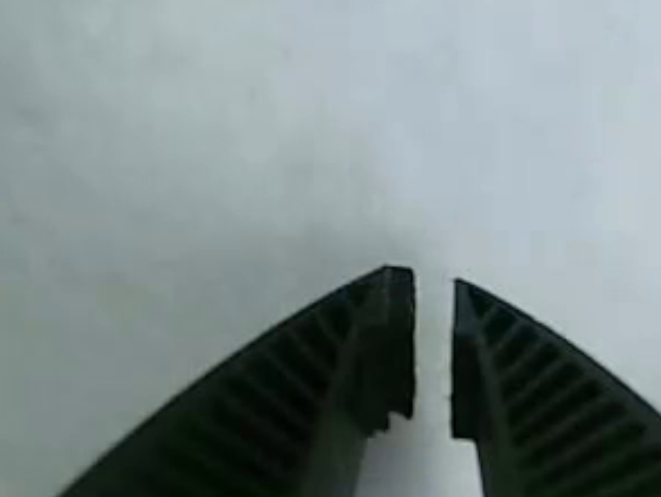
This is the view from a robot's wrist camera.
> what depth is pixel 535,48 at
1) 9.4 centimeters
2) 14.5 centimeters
2
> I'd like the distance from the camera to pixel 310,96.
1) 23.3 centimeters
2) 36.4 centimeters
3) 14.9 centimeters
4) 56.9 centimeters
3
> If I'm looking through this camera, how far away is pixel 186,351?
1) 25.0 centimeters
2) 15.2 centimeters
2
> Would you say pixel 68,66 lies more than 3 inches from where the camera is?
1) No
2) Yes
2
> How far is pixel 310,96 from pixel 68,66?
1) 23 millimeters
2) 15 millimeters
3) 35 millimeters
3
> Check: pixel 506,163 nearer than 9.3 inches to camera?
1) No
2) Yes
2
